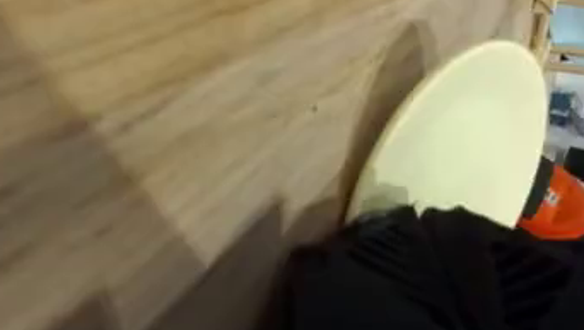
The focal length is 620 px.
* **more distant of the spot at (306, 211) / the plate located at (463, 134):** the plate located at (463, 134)
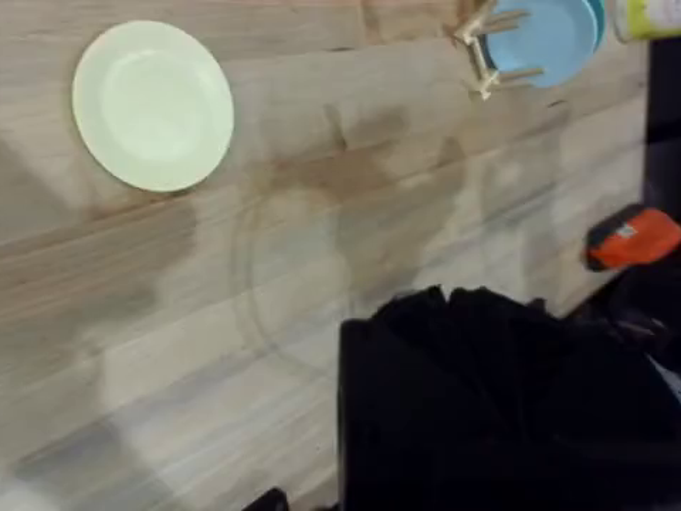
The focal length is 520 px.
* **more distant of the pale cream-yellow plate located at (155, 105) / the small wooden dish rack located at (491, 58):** the small wooden dish rack
